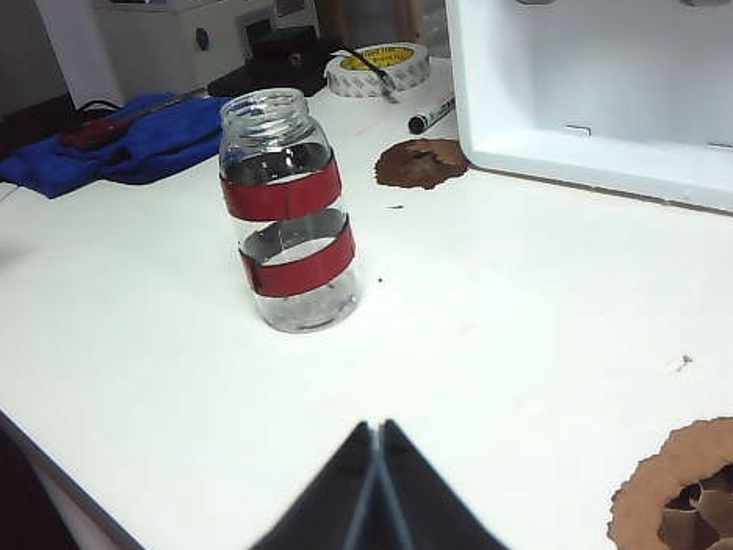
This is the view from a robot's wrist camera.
The spot at pixel (724,495) — depth?
A) 63.2cm
B) 27.9cm
C) 95.0cm
D) 42.0cm
B
what is distance of the spot at pixel (610,403) to the camera
A) 32.8cm
B) 53.4cm
A
Who's closer to the camera, the spot at pixel (36,231) or the spot at pixel (616,69)?
A) the spot at pixel (36,231)
B) the spot at pixel (616,69)
B
